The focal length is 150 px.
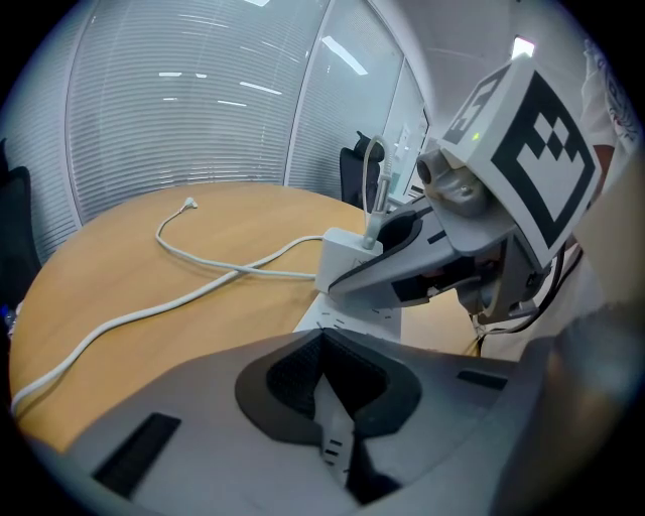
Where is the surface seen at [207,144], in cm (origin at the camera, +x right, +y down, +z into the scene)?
(-48.9, -47.5, 47.2)

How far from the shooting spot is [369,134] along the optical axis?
44.32 inches

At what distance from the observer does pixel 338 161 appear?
1.076 m

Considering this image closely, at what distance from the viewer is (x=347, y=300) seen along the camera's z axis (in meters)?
0.113

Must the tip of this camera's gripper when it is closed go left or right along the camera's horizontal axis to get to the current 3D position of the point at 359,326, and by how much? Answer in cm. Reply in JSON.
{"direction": "right", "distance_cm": 2.7}

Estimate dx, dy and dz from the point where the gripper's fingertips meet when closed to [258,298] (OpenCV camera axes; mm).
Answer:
(-74, -7, 40)

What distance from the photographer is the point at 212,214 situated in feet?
0.970

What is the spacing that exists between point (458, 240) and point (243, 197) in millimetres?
528

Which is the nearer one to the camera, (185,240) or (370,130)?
(185,240)

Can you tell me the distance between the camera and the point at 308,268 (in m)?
0.212

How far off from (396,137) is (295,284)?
2.170 meters

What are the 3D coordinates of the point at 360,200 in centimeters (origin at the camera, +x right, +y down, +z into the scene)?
(27.4, -38.6, 101.0)

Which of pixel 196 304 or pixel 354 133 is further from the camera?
pixel 354 133

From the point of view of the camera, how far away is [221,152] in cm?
53.6

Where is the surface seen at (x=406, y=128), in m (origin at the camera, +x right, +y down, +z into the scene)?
(1.143, -1.696, 1.516)

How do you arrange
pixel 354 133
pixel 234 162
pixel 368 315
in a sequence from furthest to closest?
1. pixel 354 133
2. pixel 234 162
3. pixel 368 315

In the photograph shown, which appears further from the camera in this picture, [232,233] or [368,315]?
[232,233]

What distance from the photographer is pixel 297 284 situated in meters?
0.179

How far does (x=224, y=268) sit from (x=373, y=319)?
180mm

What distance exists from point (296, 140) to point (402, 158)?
6.354 ft

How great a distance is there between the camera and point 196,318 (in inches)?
4.37

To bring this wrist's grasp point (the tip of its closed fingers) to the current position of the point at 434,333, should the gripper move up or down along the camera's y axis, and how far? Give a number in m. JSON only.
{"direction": "down", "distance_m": 0.042}

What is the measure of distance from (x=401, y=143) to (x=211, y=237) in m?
2.406

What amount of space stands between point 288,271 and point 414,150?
122.52 inches

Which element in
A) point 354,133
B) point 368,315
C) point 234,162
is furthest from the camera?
point 354,133

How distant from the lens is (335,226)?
378mm

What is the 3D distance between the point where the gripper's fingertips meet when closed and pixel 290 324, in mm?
45
